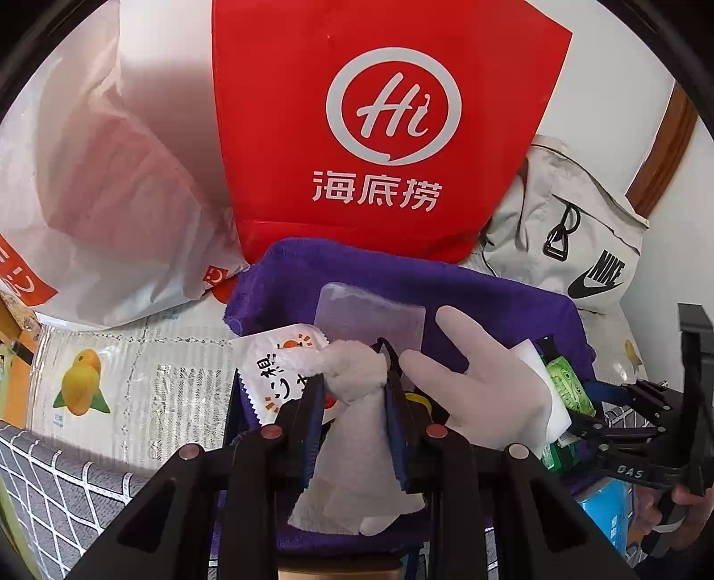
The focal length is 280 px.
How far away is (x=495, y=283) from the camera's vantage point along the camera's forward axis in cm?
24.1

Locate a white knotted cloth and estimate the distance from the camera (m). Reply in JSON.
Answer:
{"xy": [357, 428], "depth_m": 0.104}

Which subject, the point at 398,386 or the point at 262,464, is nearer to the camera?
the point at 262,464

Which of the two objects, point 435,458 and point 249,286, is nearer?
point 435,458

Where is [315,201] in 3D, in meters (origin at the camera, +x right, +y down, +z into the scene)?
(-0.028, -0.082, 0.196)

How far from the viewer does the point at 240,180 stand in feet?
0.57

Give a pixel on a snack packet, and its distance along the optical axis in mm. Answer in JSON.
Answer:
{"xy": [277, 370], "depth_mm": 149}

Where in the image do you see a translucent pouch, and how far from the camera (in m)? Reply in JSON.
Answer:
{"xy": [371, 317], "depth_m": 0.222}

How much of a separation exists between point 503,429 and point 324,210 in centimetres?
19.1

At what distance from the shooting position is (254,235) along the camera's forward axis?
0.724 ft

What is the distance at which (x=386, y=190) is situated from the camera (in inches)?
7.45

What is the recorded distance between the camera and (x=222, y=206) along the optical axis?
0.22 metres

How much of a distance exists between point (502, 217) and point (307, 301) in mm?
215

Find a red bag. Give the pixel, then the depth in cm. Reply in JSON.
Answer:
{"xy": [384, 134], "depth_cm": 15.0}

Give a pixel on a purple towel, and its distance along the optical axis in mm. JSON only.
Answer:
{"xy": [491, 286], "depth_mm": 241}

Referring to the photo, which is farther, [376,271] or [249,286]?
[376,271]

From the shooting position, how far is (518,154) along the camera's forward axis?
158mm

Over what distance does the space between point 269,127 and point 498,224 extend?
24.0 cm

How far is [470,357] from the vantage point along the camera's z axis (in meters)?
0.14

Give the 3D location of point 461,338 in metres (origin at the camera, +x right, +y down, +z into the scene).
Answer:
(0.064, 0.017, 0.151)

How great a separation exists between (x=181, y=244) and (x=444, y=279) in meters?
0.22

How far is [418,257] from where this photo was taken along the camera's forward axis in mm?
252

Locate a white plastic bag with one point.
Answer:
(112, 179)
